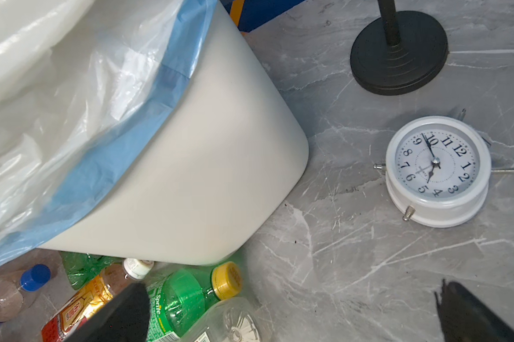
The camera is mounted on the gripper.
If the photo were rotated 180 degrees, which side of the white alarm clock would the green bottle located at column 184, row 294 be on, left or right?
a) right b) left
a
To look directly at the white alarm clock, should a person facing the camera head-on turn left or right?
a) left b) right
a
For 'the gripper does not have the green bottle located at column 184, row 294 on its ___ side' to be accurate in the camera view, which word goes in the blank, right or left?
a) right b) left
a
